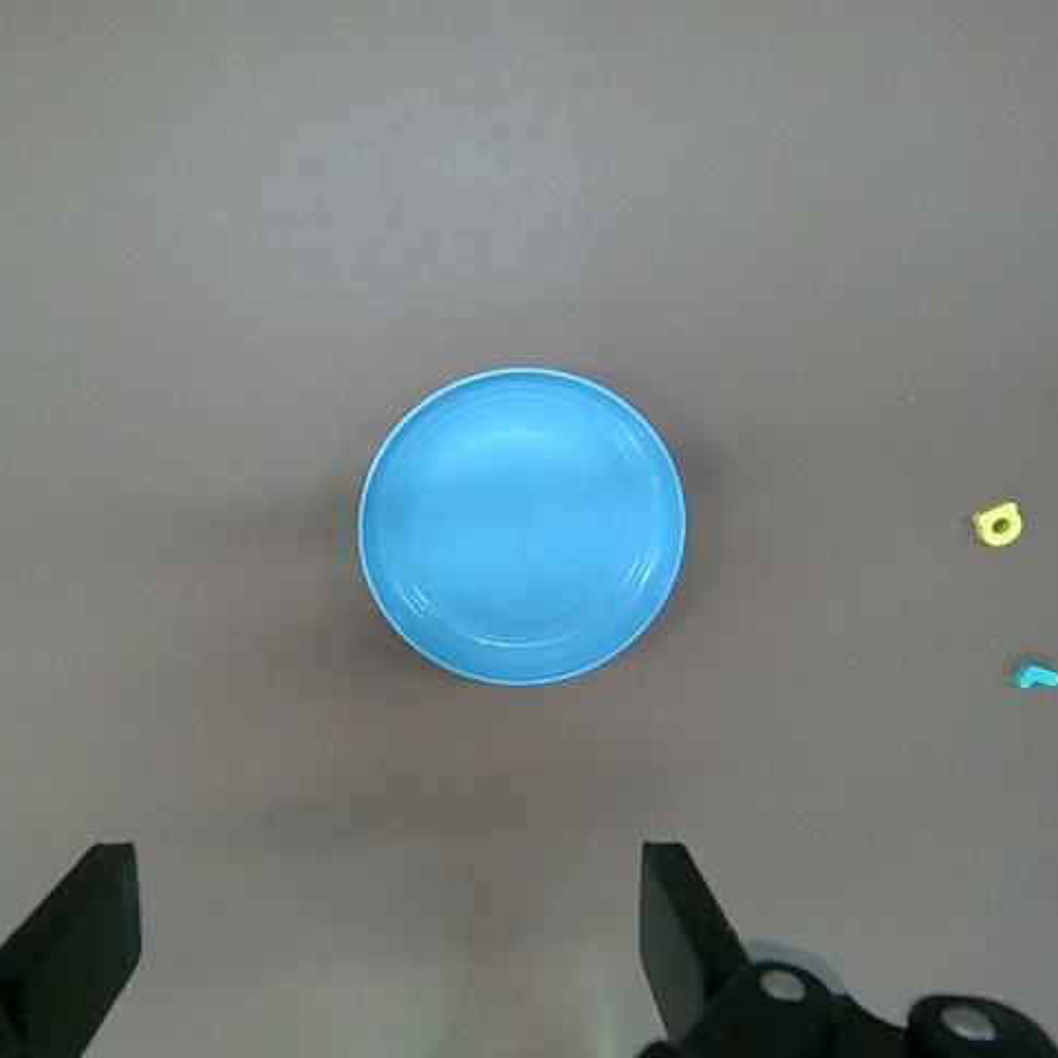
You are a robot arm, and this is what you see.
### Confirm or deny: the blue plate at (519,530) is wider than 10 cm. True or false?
true

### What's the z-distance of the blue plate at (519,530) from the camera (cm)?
53.6 cm

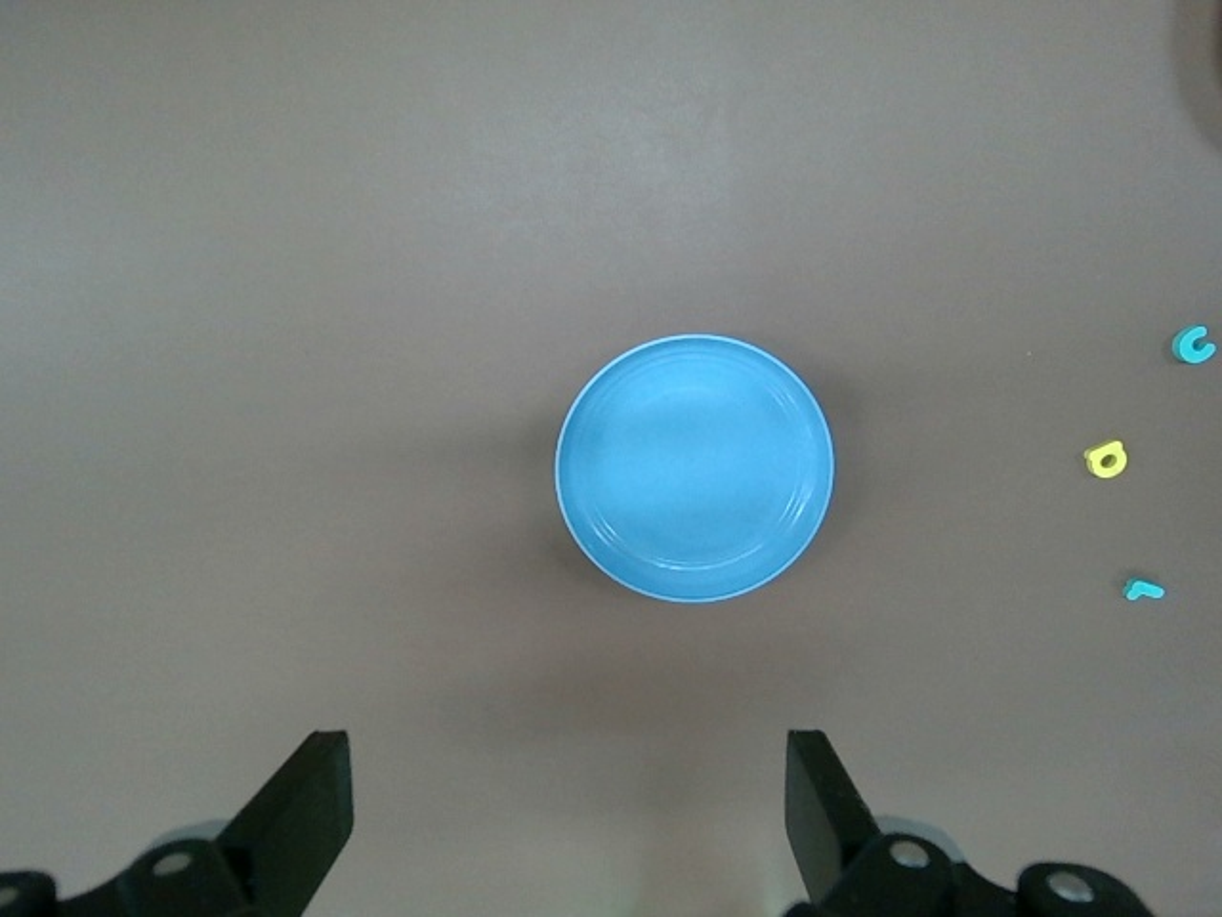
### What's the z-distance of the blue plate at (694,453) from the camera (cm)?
54.2 cm

